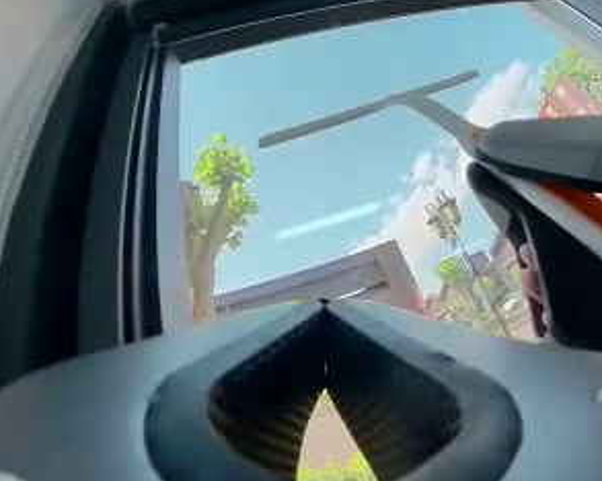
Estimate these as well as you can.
Q1. From the camera's point of view, is point (477, 161) or point (175, 286) farther away?
A1. point (175, 286)

Q2. Can you tell how far point (179, 17) is from the camera?
A2. 0.290 metres

Q3. is point (549, 142) nearer to camera compared to point (218, 13)
A3. yes

Q4. Which is farther away in this picture, point (594, 161) or point (543, 274)?
A4. point (543, 274)

